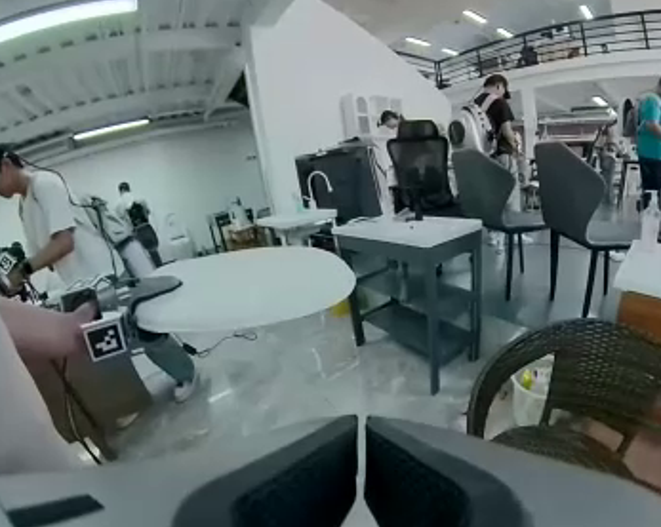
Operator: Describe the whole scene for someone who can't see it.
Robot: This is a bright indoor workspace with white walls, a shiny floor and a railed upper level. Several people stand among tables and assorted seats, some of them wearing backpacks. Two dark gripper jaws sit at the bottom edge of the view.
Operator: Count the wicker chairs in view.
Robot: One wicker chair
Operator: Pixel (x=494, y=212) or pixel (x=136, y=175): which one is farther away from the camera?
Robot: The more distant is pixel (x=136, y=175).
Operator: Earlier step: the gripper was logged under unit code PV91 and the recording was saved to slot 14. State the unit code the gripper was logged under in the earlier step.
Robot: The gripper was logged under unit code PV91.
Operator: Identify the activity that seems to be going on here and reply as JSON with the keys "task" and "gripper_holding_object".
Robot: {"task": "people working with hand-held gripper or camera equipment in a large indoor workspace", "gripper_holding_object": false}
